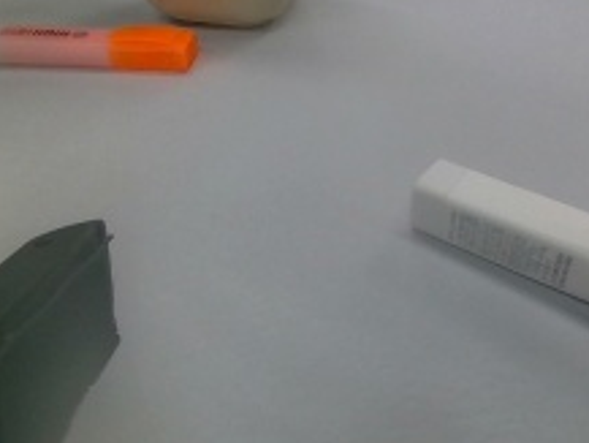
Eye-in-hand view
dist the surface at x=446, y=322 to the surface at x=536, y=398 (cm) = 3.2
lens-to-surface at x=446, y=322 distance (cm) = 17.4
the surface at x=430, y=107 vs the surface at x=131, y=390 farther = surface at x=430, y=107
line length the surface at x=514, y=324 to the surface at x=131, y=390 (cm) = 11.1
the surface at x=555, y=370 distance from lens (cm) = 16.1
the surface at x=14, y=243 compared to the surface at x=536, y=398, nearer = surface at x=536, y=398
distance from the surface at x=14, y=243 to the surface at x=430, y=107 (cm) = 17.6
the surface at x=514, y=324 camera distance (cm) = 17.2
